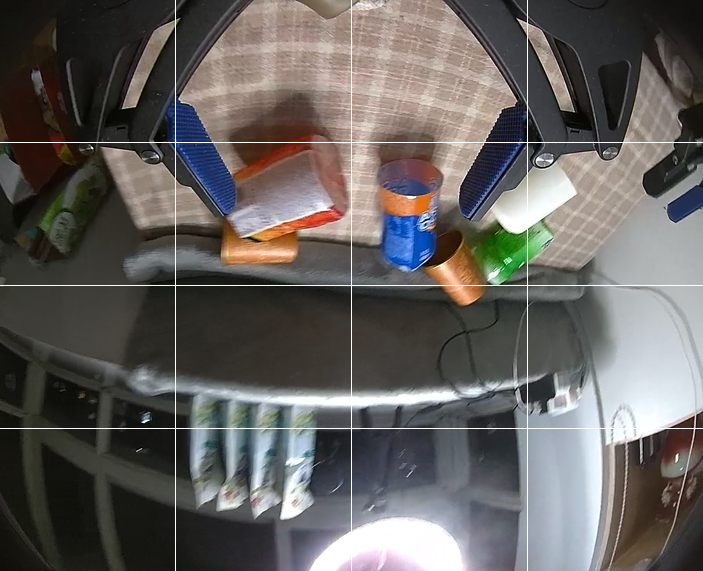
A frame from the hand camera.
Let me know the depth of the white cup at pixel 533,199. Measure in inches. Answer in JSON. {"answer_in": 8.6}
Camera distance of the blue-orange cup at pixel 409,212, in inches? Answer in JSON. {"answer_in": 9.6}
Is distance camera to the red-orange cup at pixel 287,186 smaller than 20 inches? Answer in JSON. {"answer": true}
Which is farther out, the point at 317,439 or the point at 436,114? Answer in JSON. {"answer": "point at 317,439"}
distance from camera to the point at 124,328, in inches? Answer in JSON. {"answer_in": 12.2}
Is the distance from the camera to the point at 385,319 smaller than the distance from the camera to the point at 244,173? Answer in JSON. {"answer": false}
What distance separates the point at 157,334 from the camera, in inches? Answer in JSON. {"answer_in": 12.5}
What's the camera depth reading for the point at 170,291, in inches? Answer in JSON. {"answer_in": 14.0}
